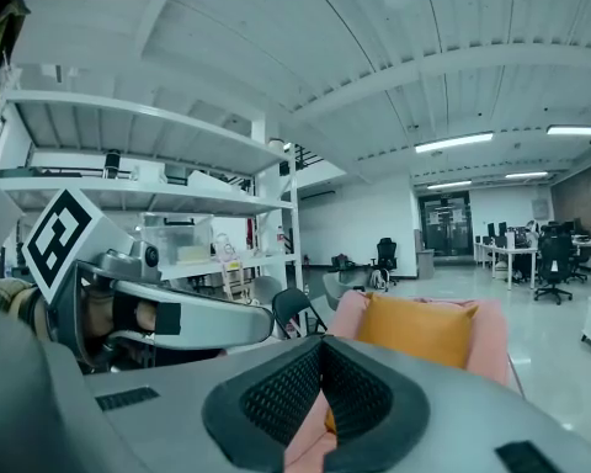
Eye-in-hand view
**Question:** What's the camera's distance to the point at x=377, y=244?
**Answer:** 4354 millimeters

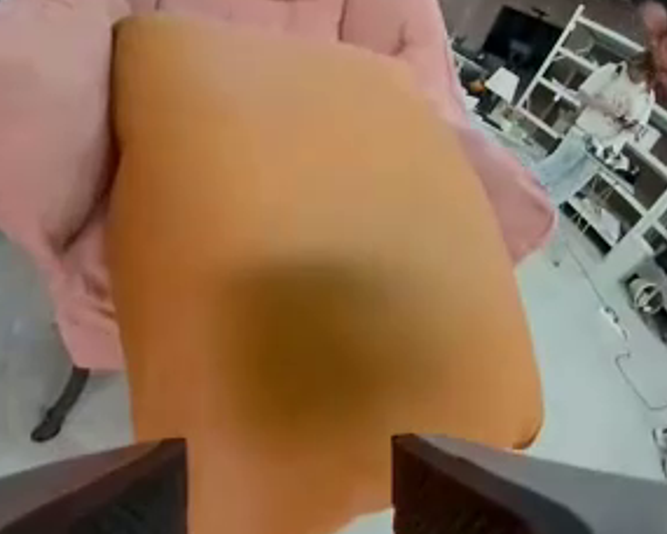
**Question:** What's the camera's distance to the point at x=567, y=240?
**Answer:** 2834 millimeters

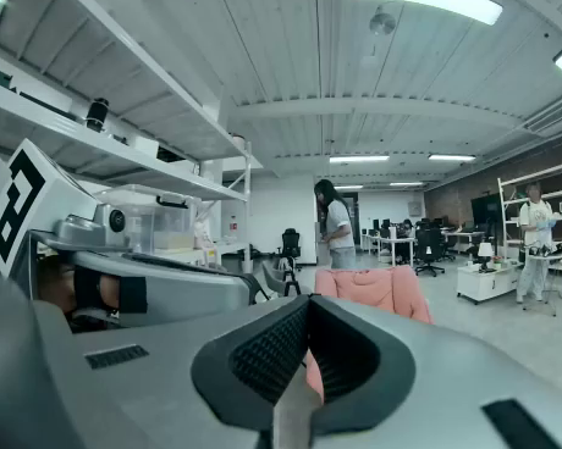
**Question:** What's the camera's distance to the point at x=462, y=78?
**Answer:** 1144 millimeters

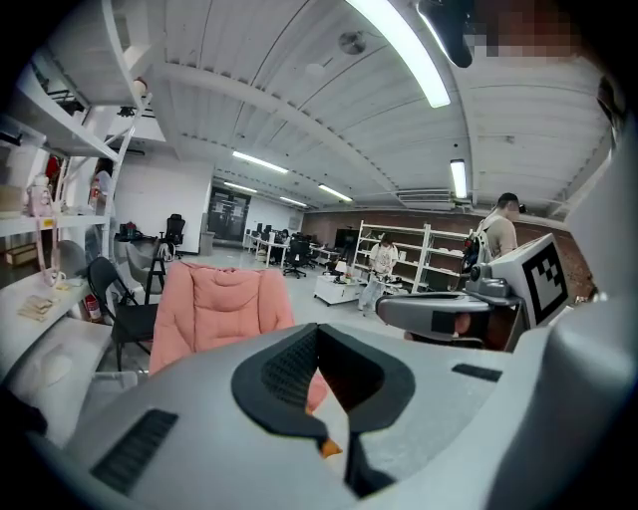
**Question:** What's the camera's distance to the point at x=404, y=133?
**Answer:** 1671 millimeters

